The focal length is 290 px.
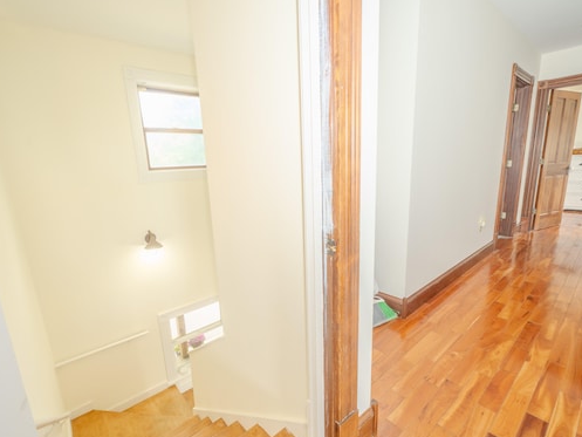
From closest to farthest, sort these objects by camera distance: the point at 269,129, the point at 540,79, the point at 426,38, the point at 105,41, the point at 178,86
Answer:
the point at 269,129 < the point at 426,38 < the point at 105,41 < the point at 178,86 < the point at 540,79

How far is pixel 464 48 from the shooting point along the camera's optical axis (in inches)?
93.8

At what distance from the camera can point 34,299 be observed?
2.33m

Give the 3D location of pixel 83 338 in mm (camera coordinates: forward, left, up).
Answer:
(2818, 2150, -1240)

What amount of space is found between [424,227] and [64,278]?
10.9ft

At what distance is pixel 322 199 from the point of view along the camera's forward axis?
3.08 ft

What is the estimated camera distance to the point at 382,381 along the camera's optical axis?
1584mm

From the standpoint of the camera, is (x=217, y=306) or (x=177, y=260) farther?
(x=217, y=306)

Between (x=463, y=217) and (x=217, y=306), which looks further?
(x=217, y=306)

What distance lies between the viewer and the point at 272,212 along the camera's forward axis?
115cm

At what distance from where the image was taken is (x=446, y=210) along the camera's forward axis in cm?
255

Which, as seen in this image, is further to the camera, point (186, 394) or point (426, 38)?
point (186, 394)

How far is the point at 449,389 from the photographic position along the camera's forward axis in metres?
1.51

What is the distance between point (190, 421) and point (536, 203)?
17.1ft

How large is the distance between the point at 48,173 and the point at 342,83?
114 inches

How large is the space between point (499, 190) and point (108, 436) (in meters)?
4.81

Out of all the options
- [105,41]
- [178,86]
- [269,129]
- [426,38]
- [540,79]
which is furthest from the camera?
[540,79]

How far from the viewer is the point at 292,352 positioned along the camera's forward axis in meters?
1.21

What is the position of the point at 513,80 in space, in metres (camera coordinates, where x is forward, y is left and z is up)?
(3.31, -2.41, 1.50)

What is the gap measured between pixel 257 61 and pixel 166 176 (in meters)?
2.54

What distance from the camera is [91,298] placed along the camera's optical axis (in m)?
2.84

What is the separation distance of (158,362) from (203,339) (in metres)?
0.70

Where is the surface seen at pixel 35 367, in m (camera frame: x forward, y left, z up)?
(1.57, 1.49, -0.87)
